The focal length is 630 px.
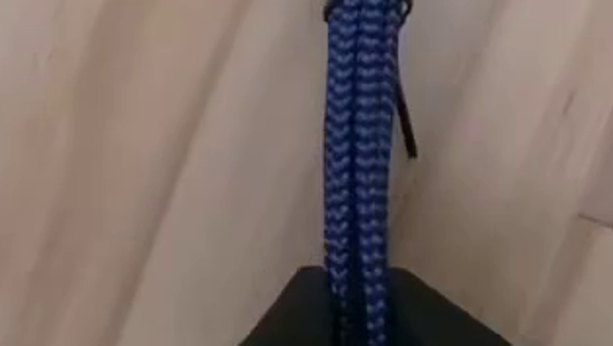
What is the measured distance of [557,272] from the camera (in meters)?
0.10

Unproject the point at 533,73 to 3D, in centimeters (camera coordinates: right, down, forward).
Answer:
(3.5, -1.5, 9.7)

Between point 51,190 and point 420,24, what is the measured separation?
6.5 cm

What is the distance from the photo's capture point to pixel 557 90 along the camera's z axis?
0.10m

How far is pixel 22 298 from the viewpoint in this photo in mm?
102

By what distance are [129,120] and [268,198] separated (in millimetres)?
26

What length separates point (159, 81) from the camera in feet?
0.33

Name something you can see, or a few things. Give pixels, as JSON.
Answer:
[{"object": "blue cable", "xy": [354, 169]}]

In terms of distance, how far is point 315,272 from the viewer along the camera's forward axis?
9.8cm

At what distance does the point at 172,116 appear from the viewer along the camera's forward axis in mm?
101

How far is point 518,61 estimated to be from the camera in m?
0.10

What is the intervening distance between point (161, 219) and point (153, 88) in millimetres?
21

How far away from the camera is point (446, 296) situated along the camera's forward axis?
0.10 meters

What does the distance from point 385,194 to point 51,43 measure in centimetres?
5.9

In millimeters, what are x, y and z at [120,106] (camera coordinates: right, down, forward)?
(-30, -11, 102)
